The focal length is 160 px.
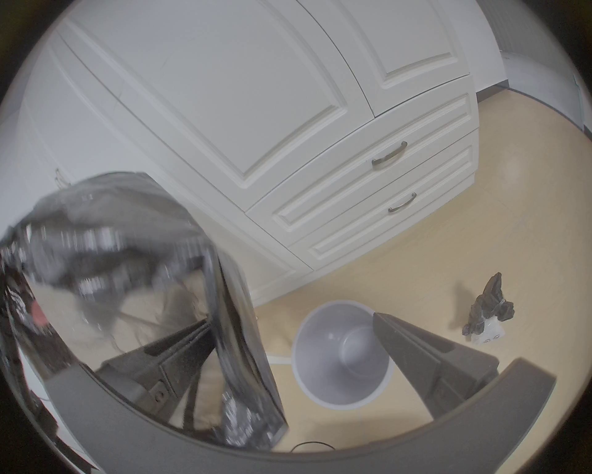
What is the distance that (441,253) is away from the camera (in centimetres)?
42.7

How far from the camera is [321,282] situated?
681 millimetres

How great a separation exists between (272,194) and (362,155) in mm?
242

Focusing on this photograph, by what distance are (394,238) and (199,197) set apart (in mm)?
681

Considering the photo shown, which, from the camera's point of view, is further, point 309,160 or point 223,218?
point 223,218

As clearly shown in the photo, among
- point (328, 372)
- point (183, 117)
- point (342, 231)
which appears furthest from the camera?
point (342, 231)

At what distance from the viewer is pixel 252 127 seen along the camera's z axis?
281 mm

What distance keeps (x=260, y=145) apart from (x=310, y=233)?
0.288 meters

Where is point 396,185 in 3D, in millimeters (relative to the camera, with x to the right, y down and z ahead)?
(297, -151, 409)

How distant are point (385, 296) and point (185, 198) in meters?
0.677

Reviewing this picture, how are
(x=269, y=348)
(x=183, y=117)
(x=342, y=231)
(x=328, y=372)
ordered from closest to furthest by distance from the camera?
(x=183, y=117), (x=328, y=372), (x=342, y=231), (x=269, y=348)

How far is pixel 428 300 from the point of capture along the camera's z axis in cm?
38.4

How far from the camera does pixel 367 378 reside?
352 millimetres

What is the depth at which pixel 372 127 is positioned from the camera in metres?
0.297

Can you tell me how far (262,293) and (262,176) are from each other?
548 millimetres

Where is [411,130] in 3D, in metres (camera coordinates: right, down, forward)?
(0.291, -0.267, 0.299)

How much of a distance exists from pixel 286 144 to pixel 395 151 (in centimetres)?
26.4

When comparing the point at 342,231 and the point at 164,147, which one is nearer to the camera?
the point at 164,147

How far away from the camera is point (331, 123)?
11.42 inches

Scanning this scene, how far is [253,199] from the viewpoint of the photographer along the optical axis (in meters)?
0.393

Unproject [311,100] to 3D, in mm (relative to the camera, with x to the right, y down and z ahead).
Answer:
(33, -271, 256)

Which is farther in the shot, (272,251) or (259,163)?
(272,251)

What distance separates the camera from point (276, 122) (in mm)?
280
